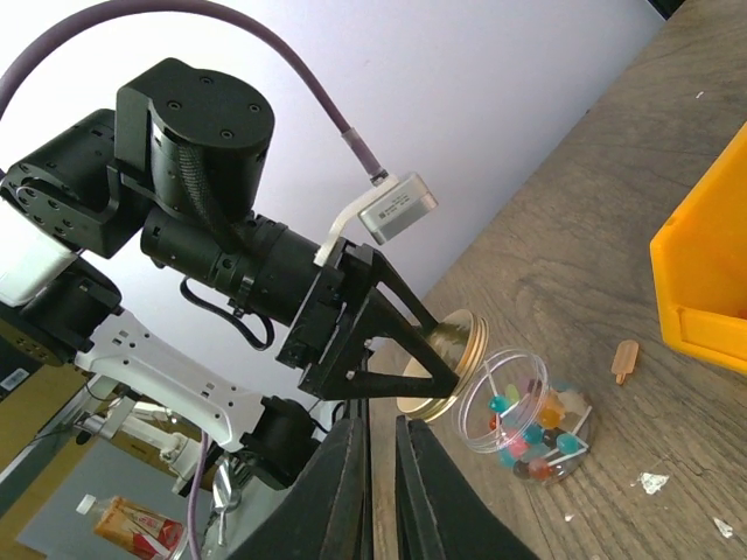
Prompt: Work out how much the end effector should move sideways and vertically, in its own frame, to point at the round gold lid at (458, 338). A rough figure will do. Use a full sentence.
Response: The in-plane displacement from the gripper axis to the round gold lid at (458, 338) amounts to 5 cm to the right and 9 cm down.

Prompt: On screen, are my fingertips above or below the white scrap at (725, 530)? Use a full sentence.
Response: The fingertips appear above the white scrap at (725, 530) in the photo.

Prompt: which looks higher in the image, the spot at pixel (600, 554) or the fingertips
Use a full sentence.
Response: In the image, the fingertips appear higher than the spot at pixel (600, 554).

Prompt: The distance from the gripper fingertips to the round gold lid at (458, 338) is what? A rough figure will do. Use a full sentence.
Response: The straight-line distance between the gripper tips and the round gold lid at (458, 338) is 21 cm.

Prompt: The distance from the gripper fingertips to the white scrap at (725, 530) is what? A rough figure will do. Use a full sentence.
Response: The straight-line distance between the gripper tips and the white scrap at (725, 530) is 23 cm.

